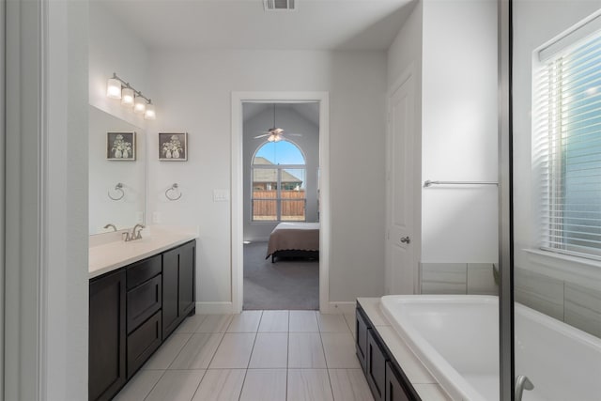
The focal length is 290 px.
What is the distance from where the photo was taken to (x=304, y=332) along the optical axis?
98.9 inches

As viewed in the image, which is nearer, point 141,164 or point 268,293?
point 141,164

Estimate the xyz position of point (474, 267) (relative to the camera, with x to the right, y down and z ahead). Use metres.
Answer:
(1.26, 0.48, 2.07)

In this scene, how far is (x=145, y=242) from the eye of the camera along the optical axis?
2406 mm

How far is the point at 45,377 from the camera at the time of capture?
23.4 inches

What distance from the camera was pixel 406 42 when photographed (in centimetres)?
241

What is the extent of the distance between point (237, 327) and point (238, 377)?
765 mm

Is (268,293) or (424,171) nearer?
(424,171)

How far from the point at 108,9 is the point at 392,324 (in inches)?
123

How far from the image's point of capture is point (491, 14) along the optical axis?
80.7 inches

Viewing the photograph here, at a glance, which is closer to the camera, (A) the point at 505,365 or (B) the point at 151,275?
(A) the point at 505,365

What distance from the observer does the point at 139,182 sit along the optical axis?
9.11 ft

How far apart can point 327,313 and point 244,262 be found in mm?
2683

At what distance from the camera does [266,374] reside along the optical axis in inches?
75.4

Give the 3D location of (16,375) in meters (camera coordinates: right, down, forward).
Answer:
(-0.57, 0.35, 0.57)

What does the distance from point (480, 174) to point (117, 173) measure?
286 cm

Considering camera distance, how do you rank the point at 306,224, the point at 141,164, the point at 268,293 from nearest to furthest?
the point at 141,164 → the point at 268,293 → the point at 306,224

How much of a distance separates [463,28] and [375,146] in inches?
46.3

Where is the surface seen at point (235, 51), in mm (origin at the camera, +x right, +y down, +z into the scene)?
(-662, -1514, 2908)

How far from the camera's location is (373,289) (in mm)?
2930

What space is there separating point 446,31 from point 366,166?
128 cm

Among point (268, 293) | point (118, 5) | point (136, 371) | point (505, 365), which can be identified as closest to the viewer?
point (505, 365)

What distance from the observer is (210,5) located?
88.5 inches
